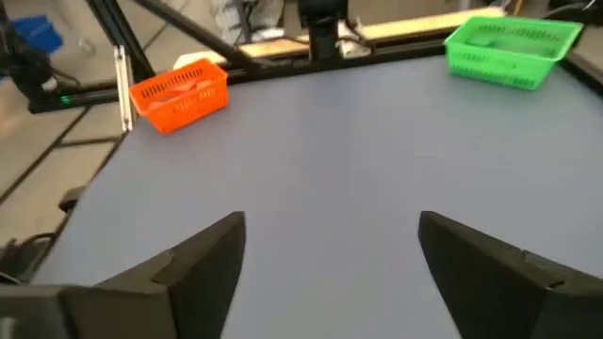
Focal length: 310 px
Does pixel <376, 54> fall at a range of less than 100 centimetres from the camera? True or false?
True.
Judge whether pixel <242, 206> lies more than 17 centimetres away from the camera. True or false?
True.
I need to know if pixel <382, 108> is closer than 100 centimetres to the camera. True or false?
True.
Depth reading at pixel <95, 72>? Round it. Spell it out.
Two hundred eighty-nine centimetres.
